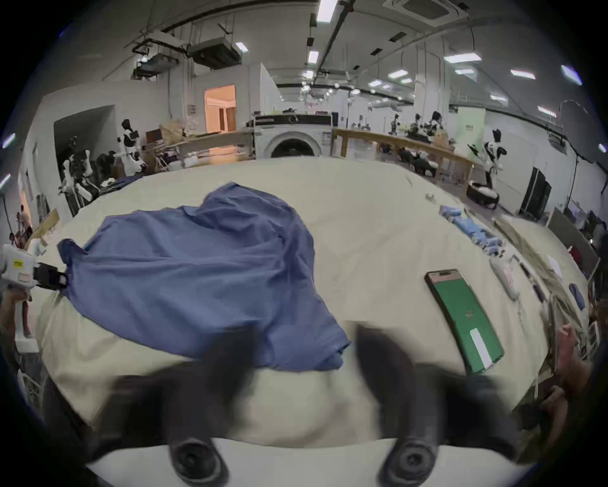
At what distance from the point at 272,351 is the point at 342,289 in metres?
0.110

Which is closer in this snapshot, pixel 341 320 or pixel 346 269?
pixel 341 320

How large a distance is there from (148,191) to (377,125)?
8007mm

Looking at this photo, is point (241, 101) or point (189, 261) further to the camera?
point (241, 101)

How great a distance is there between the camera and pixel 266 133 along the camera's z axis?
45.60 inches

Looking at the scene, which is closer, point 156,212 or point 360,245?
point 360,245

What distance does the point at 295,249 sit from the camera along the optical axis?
235mm

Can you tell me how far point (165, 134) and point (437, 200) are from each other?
76.62 inches

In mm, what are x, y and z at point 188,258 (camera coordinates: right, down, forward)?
(-168, 21, 227)

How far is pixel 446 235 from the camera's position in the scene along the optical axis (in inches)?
12.59

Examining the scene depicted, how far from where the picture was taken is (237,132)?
1.193 metres

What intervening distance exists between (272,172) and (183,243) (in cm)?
46.7

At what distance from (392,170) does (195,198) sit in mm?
842

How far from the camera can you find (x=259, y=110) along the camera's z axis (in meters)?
4.656

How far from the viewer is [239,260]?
0.708ft

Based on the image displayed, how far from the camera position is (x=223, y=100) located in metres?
4.367

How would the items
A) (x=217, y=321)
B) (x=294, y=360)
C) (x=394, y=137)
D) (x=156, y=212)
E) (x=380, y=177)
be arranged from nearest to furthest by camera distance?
1. (x=294, y=360)
2. (x=217, y=321)
3. (x=156, y=212)
4. (x=380, y=177)
5. (x=394, y=137)

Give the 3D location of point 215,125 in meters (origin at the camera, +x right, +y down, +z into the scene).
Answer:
(-3.054, -4.065, 4.857)

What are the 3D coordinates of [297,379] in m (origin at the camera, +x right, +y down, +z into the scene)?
(-0.006, 0.118, 0.129)

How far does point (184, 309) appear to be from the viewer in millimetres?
161

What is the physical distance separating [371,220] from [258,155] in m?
1.218

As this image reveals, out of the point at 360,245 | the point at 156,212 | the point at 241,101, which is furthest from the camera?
the point at 241,101

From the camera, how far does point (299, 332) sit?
6.15 inches
